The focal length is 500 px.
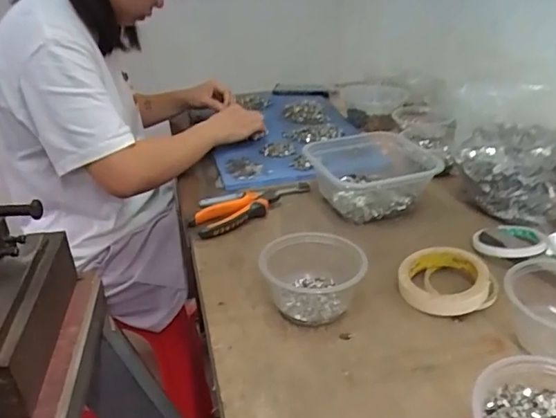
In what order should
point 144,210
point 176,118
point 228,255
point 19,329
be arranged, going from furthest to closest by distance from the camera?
point 176,118 → point 144,210 → point 228,255 → point 19,329

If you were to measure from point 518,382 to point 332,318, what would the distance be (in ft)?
0.64

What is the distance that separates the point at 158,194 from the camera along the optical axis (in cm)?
100.8

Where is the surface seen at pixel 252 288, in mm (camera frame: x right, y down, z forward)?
(-31, 94, 585)

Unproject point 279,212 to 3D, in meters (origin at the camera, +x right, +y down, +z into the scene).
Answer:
(0.002, 0.005, 0.755)

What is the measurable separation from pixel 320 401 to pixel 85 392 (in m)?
0.49

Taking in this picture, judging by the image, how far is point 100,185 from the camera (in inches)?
33.35

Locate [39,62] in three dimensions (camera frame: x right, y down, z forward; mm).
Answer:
(-353, -216, 736)

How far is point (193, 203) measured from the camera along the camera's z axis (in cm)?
87.4

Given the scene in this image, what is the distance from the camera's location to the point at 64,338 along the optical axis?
1.961 ft

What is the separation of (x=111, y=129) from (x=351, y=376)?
0.51m

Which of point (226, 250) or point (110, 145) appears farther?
point (110, 145)

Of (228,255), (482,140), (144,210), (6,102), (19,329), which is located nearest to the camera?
(19,329)

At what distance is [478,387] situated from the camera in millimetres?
379

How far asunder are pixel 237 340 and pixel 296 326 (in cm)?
6.4

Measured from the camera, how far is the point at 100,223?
90.0 centimetres

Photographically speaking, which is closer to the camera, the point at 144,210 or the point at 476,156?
the point at 476,156

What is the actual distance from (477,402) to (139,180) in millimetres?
621

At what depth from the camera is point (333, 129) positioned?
41.30 inches

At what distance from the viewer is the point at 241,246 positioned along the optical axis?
2.197 feet

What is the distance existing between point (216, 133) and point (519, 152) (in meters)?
0.50

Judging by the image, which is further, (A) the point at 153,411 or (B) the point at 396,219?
(A) the point at 153,411

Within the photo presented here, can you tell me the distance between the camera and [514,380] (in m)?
0.40
